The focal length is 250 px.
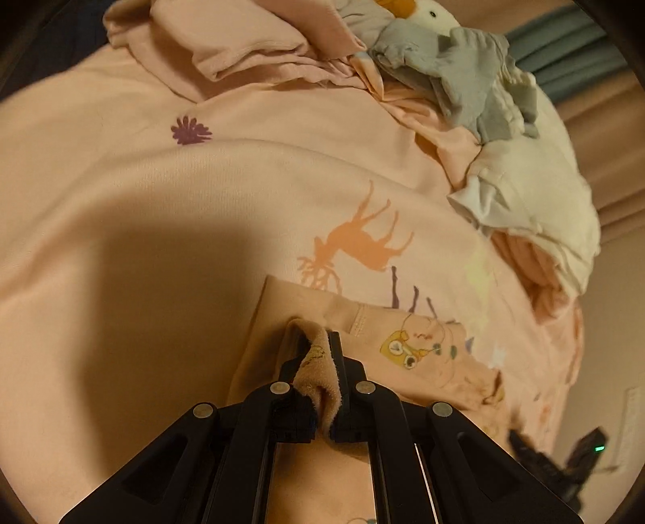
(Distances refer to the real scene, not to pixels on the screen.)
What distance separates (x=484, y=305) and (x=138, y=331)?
0.267 metres

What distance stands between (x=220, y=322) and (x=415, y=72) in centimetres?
27.5

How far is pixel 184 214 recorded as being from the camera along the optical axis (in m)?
0.090

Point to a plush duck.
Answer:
(427, 16)

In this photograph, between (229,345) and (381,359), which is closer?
(229,345)

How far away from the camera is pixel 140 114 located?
8.2 centimetres

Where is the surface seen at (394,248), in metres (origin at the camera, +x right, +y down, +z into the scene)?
(0.047, -0.018, 0.154)

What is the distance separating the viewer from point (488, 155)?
0.219 meters

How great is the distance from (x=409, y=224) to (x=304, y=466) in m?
0.159

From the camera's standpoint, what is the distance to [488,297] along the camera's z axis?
8.34 inches

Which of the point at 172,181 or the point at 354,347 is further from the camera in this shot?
the point at 354,347

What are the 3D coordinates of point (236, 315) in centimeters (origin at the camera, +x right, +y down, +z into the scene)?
(-3.6, 1.7, 9.8)

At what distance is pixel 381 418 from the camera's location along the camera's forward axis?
0.211 ft

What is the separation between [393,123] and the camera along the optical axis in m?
0.216

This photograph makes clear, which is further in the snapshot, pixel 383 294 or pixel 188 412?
pixel 383 294

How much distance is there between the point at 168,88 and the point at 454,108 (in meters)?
0.252

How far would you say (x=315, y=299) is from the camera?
0.118 metres

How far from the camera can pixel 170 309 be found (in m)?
0.083
